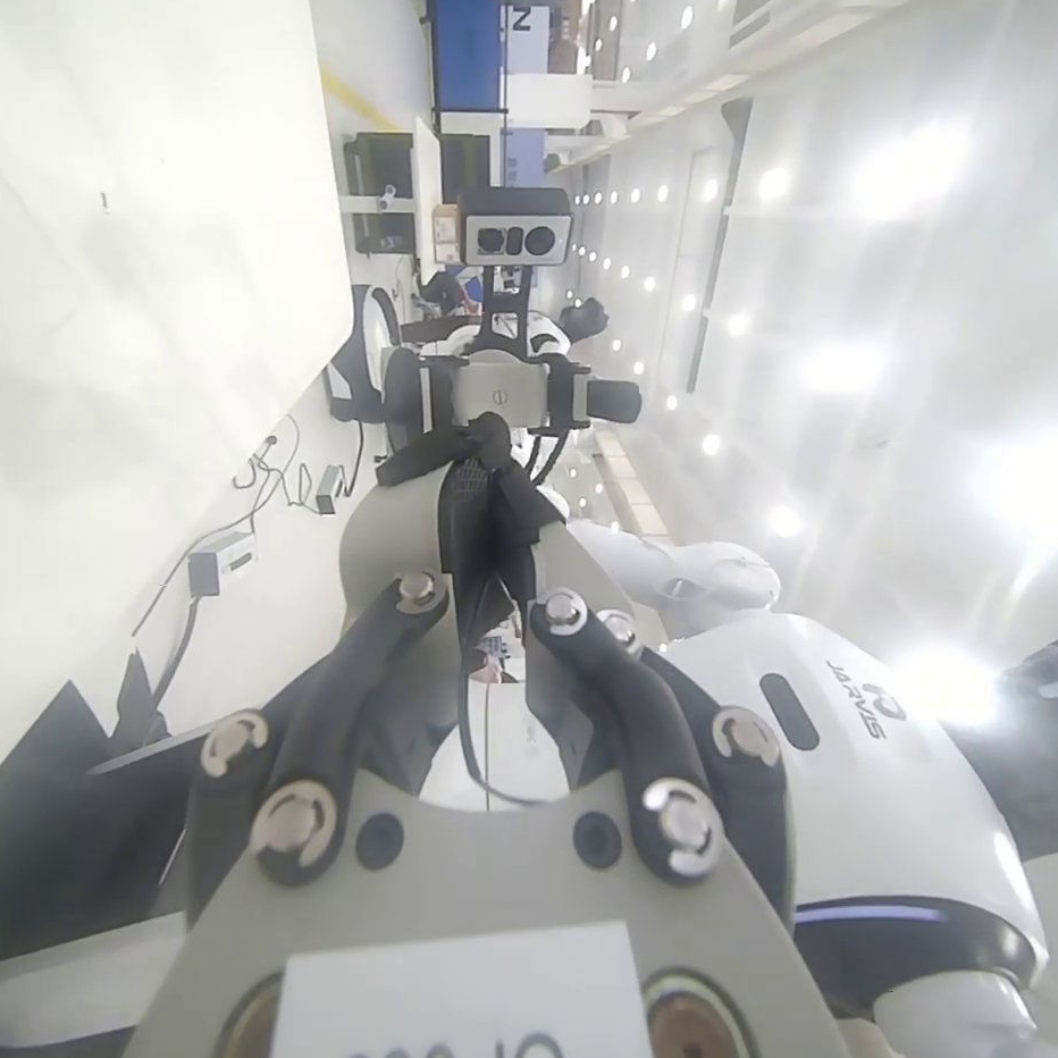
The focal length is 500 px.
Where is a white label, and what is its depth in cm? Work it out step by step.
Pixel: (543, 1006)
Opposite edges: (282, 1002), (641, 1002)
Size in pixels = 641 - 282 = 359 px
True size ≈ 3.3 cm
Depth = focal length × true size / size in pixels = 500 × 3.3 / 359 = 4.6 cm
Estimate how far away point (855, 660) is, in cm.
47.4
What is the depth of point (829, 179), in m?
4.212
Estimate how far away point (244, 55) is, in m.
0.468
